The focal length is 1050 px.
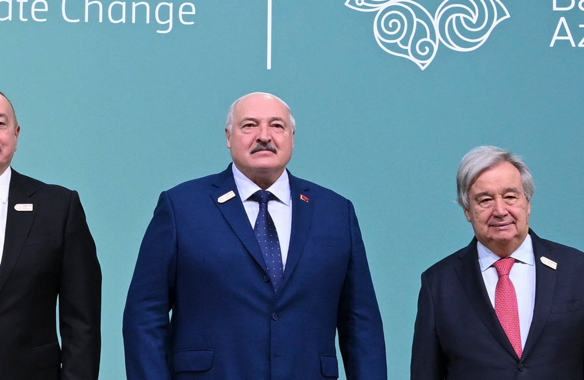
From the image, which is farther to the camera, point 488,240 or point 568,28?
point 568,28

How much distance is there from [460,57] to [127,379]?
74.5 inches

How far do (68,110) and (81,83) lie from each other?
0.36ft

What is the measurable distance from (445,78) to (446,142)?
239 millimetres

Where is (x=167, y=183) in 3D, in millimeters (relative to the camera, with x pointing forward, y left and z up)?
(3872, 461, 24)

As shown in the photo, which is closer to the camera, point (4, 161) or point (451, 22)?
point (4, 161)

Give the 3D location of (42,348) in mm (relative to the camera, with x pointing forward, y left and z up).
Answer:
(2735, 659, -419)

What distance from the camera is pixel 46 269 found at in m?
2.77

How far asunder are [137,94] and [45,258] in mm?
1239

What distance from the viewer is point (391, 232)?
3.96 meters

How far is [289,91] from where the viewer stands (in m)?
3.93

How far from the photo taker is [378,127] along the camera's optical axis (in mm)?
3980

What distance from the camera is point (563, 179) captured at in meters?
4.03

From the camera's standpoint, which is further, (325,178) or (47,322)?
(325,178)

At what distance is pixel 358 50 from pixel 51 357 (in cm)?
181

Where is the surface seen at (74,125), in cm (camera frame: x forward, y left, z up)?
(385, 80, 24)

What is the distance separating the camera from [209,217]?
2.76 meters

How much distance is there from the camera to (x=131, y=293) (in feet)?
8.95

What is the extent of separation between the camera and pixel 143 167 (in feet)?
12.7

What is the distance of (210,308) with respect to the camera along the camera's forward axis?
8.84 feet

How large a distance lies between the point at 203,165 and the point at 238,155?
108 centimetres
